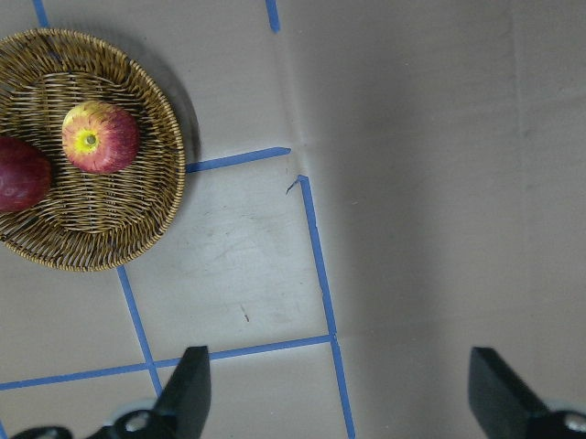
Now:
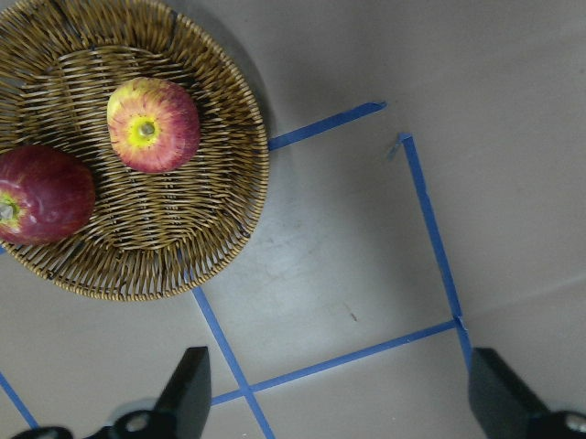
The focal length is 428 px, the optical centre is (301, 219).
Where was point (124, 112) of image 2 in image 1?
[74, 124]
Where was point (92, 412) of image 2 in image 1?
[20, 362]
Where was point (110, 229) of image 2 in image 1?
[60, 211]
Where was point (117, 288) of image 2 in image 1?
[54, 258]
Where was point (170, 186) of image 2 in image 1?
[112, 185]
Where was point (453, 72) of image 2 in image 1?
[343, 136]
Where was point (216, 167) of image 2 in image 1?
[150, 177]
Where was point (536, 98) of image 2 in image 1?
[406, 166]
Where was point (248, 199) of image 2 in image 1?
[166, 206]
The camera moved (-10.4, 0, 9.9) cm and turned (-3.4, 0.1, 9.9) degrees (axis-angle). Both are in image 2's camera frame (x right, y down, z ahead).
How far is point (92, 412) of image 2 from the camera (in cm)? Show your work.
Same point in image 1: (20, 362)
Lens distortion: small
With the camera's turn undone = (20, 362) rotated by (3.4, -0.1, -9.9) degrees = (51, 379)
Shift in x = 51 - 92 = -41 px
Pixels from centre = 51 - 301 = -250 px
Depth = (focal length · move right - pixels from centre · move ahead) / shift = (428 · (-10.4) - (-250) · 9.9) / (-41) = (-4451.2 - (-2475)) / (-41) = -1976.2 / (-41) = 48.2 cm
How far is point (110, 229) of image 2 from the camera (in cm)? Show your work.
Same point in image 1: (60, 211)
Lens distortion: small
With the camera's turn undone = (60, 211) rotated by (3.4, -0.1, -9.9) degrees = (59, 227)
Shift in x = 59 - 110 = -51 px
Pixels from centre = 59 - 301 = -242 px
Depth = (focal length · move right - pixels from centre · move ahead) / shift = (428 · (-10.4) - (-242) · 9.9) / (-51) = (-4451.2 - (-2395.8)) / (-51) = -2055.4 / (-51) = 40.3 cm
